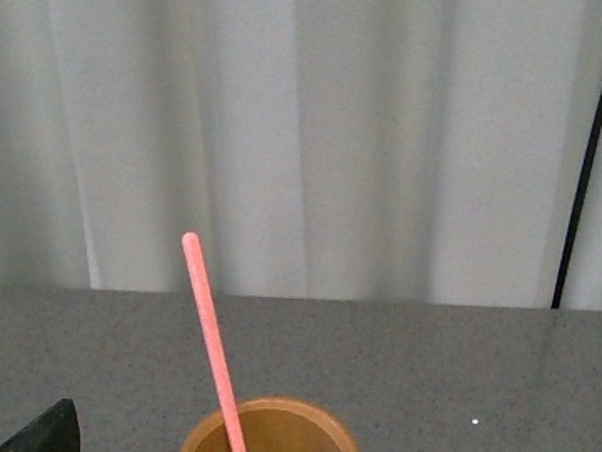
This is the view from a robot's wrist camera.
[INFO] range to point (601, 449): 46.2 centimetres.
[INFO] viewer distance to point (52, 207): 65.7 centimetres.
[INFO] front-most of point (411, 394), point (339, 296): Point (411, 394).
[INFO] point (372, 372) depth estimate: 53.6 centimetres.
[INFO] d(point (52, 207), point (372, 372)): 35.7 centimetres.
[INFO] Euclidean distance point (339, 296) to point (601, 139): 26.8 centimetres.
